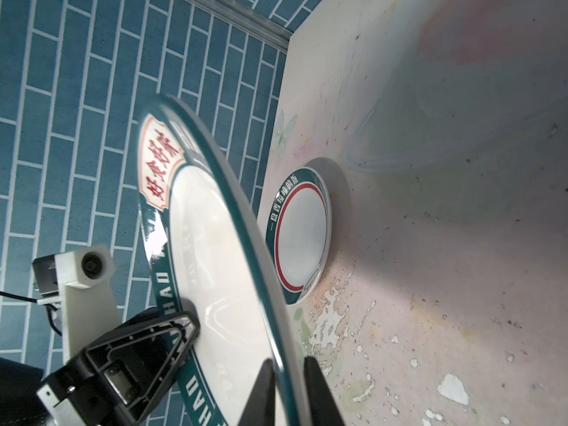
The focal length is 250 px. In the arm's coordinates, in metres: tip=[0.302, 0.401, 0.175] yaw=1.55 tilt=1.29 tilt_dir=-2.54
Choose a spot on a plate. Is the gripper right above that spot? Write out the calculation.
Plate: at (297, 233)
Going straight down, the gripper lands at: (500, 359)
Offset right in the image ≈ -0.228 m
Offset up in the image ≈ 0.169 m
Image right, in the arm's axes = (cos(yaw), sin(yaw)) = (cos(1.55), sin(1.55)) = (0.021, 1.000)
Image up, in the arm's axes = (-sin(yaw), cos(yaw)) = (-1.000, 0.021)
Move = offset right * image right + offset up * image up = -0.228 * (0.021, 1.000) + 0.169 * (-1.000, 0.021) = (-0.174, -0.224) m
Goal = tip + move = (0.302, 0.401) + (-0.174, -0.224) = (0.128, 0.177) m
Distance to move = sqrt((-0.174)^2 + (-0.224)^2) = 0.284 m
Lined up (within 0.02 m)? 0.284 >= 0.02, so no
